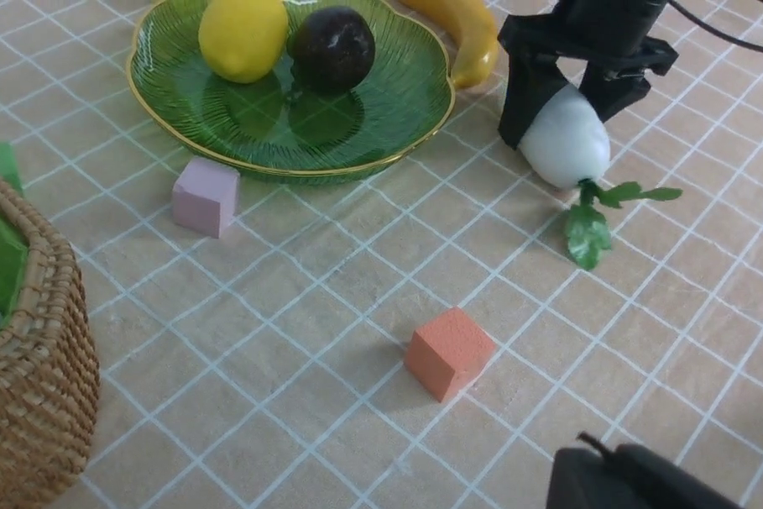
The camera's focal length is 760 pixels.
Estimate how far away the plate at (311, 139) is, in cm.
58.7
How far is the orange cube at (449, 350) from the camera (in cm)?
46.6
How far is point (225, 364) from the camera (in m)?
0.469
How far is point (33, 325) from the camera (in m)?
0.313
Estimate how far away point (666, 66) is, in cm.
57.0
